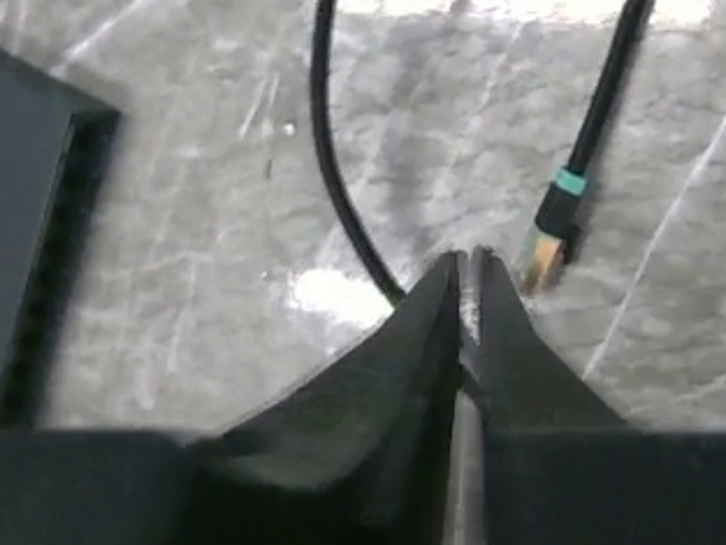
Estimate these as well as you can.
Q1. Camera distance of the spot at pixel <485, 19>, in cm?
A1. 29.7

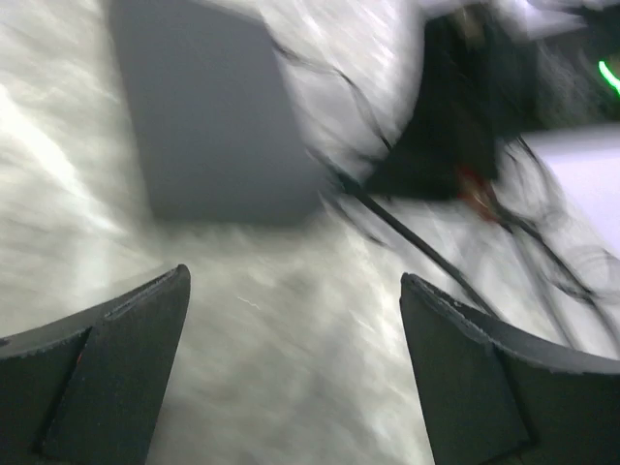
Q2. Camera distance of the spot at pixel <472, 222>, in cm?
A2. 35.0

